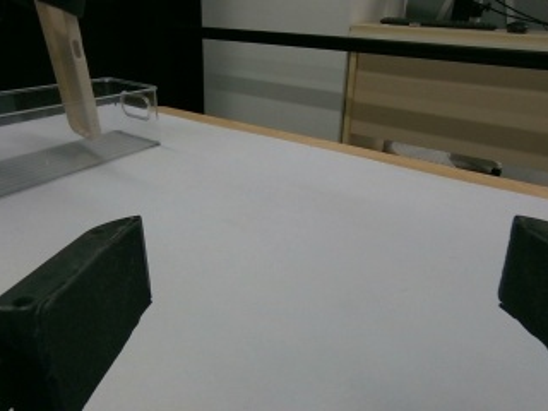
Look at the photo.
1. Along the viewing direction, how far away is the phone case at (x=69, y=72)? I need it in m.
approx. 0.402 m
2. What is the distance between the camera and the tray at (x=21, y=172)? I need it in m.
approx. 0.388 m
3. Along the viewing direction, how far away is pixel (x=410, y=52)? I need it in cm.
approx. 104.1 cm
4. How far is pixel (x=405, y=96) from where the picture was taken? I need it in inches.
approx. 55.2 in
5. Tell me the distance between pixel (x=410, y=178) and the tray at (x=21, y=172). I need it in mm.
approx. 413 mm
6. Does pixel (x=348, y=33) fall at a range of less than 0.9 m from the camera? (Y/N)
N
